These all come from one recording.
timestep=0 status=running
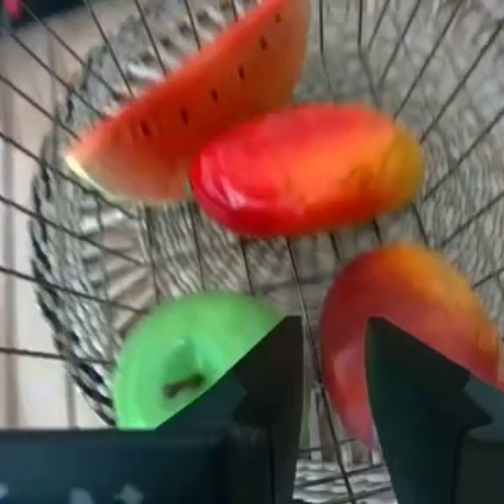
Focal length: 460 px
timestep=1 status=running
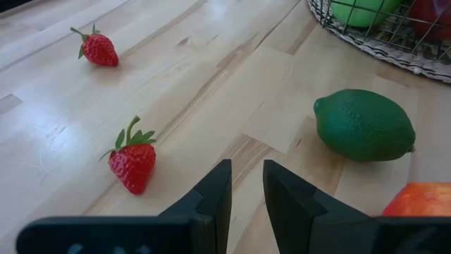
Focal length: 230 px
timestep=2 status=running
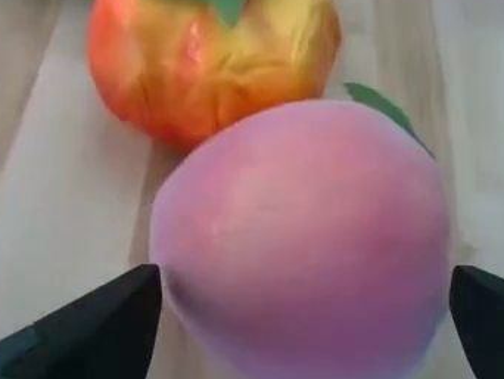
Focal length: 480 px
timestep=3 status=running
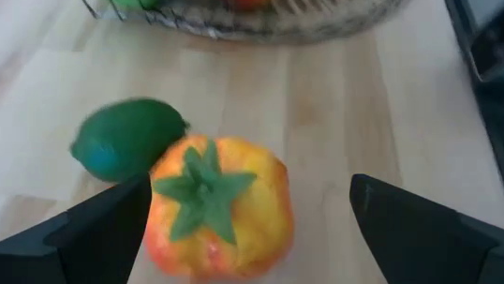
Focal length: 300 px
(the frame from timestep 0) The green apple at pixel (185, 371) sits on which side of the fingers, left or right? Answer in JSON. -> {"result": "left"}
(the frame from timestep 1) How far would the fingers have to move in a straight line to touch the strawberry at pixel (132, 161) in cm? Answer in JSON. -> {"result_cm": 8.6}
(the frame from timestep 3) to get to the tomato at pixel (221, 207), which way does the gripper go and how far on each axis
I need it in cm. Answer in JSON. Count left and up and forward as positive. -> {"left_cm": 1.1, "up_cm": -1.8, "forward_cm": 1.3}
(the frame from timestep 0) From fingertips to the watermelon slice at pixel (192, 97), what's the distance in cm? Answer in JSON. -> {"result_cm": 14.6}
